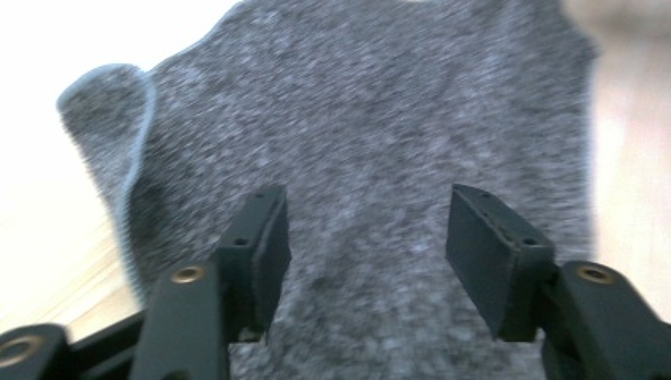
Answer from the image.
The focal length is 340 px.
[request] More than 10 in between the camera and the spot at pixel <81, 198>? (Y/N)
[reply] N
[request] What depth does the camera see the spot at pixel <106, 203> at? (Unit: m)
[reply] Approximately 0.156 m
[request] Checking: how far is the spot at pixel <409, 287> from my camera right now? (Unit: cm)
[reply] Approximately 13.9 cm
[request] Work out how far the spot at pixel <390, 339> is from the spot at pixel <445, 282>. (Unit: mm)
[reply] Approximately 30 mm
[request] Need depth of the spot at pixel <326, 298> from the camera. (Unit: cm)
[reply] Approximately 13.5 cm
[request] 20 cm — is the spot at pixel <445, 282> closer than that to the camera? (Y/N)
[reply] Y
